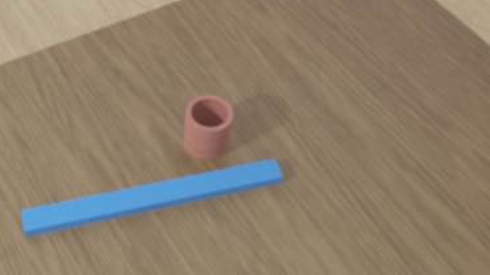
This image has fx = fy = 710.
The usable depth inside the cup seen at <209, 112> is 1.5 inches.
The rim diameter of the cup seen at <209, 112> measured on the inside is 1.4 inches.
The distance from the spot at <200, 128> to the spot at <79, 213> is 5.3 inches.
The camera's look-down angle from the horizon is 51 degrees.
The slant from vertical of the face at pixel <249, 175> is 89 degrees.
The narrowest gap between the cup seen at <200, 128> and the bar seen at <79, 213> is 0.8 inches.
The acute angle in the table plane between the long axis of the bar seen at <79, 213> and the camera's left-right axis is 19 degrees.
